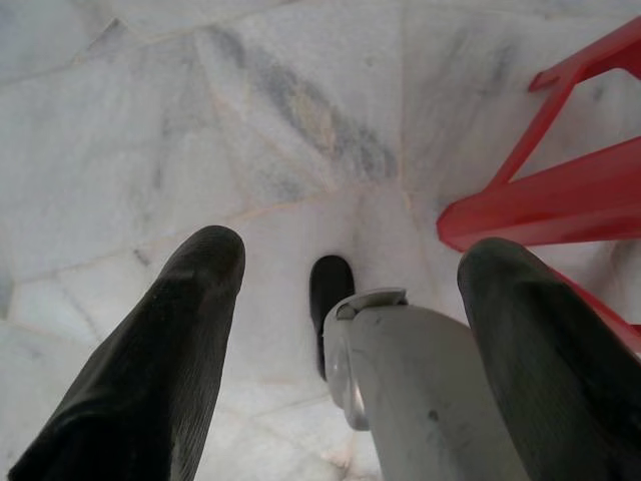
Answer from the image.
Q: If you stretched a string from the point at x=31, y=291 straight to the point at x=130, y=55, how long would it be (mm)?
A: 412
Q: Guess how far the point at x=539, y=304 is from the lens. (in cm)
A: 7.1
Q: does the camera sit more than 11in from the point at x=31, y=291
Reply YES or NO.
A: YES
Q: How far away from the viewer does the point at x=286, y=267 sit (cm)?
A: 65.8
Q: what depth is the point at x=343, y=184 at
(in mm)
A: 663
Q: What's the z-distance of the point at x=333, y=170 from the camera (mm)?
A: 663
